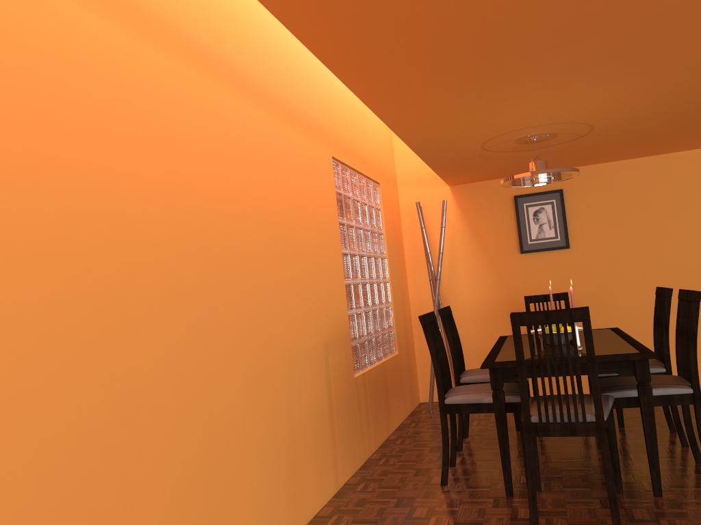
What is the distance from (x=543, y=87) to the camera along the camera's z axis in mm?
2557

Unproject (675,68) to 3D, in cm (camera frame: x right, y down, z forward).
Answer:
(133, -79, 248)

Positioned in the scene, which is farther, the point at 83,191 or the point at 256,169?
the point at 256,169

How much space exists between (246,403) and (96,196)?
3.12 feet

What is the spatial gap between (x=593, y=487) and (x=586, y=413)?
0.57 m

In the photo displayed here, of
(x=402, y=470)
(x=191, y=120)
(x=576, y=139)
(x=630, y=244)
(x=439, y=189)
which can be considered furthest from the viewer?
(x=439, y=189)

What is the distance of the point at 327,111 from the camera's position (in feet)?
11.2

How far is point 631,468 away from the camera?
2798mm

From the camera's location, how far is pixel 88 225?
1485 millimetres

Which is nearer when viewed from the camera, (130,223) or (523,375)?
(130,223)

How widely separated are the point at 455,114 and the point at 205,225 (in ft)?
4.56

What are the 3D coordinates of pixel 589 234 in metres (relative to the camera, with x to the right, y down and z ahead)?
(1.79, -0.21, 4.57)

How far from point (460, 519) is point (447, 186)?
300cm

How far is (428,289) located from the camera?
4.92 m

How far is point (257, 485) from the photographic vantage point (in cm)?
215

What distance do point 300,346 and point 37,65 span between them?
1603 millimetres

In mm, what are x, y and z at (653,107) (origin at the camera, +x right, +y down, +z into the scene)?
(1531, -784, 3069)

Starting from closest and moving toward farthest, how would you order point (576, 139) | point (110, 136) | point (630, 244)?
point (110, 136) → point (576, 139) → point (630, 244)

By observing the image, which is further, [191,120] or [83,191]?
[191,120]

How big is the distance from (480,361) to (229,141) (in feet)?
10.4

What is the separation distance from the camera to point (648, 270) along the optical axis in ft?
14.6

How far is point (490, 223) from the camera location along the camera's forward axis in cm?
478

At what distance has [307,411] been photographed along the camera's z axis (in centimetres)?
266
